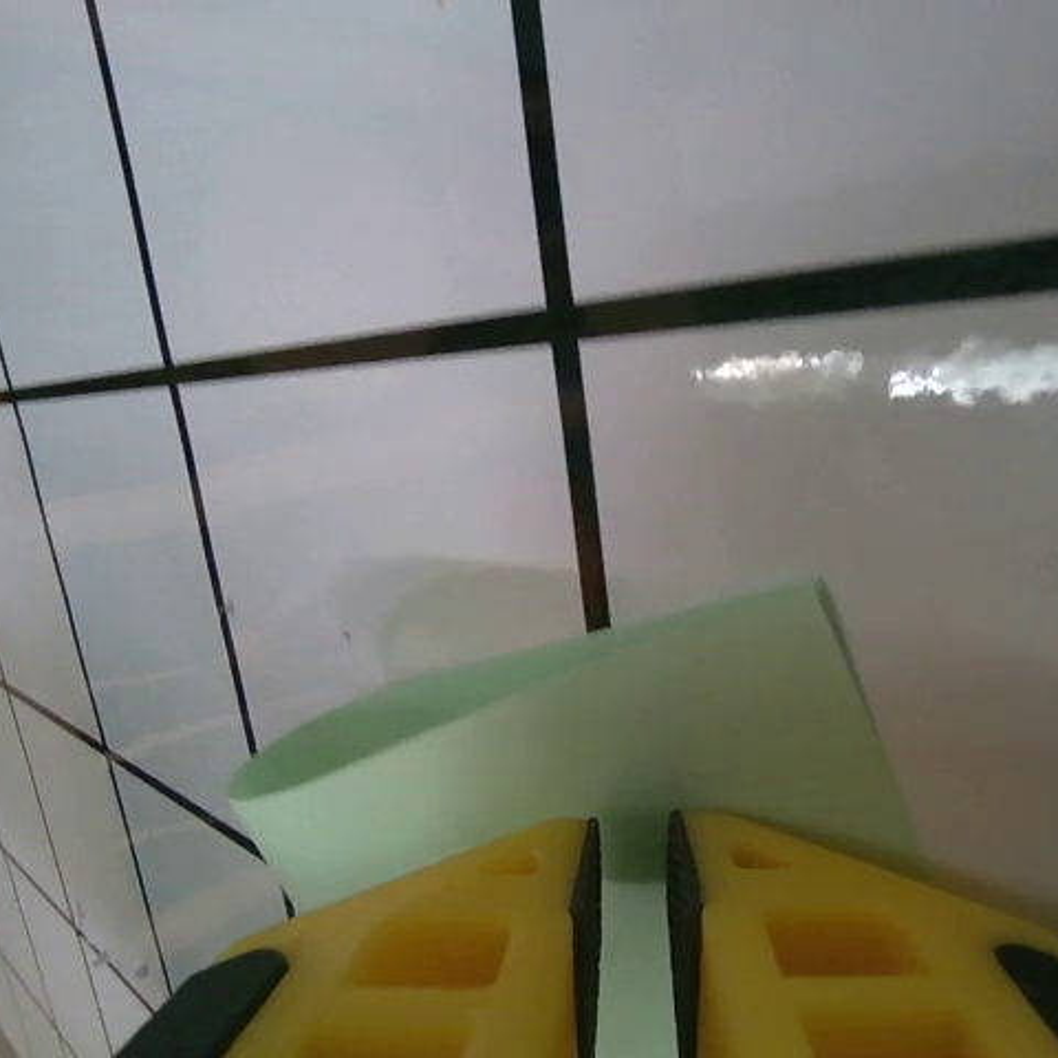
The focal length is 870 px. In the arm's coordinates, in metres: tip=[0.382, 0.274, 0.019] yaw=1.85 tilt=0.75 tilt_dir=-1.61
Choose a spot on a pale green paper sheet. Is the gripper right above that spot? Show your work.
Pale green paper sheet: pixel (728, 706)
Spot straight below the gripper: (641, 855)
Gap right in the picture ≈ 0.010 m
Gap up in the picture ≈ 0.019 m
Picture right, in the arm's axes = (cos(yaw), sin(yaw)) = (cos(1.85), sin(1.85)) = (-0.276, 0.961)
Picture up, in the arm's axes = (-sin(yaw), cos(yaw)) = (-0.961, -0.276)
Move = gap right × picture right + gap up × picture up = 0.010 × (-0.276, 0.961) + 0.019 × (-0.961, -0.276) = (-0.021, 0.004) m
New position = tip + move = (0.382, 0.274) + (-0.021, 0.004) = (0.361, 0.278) m
Distance to move = √((-0.021)² + 0.004²) = 0.021 m
Lined up (within 0.02 m)? 0.021 ≥ 0.02, so no
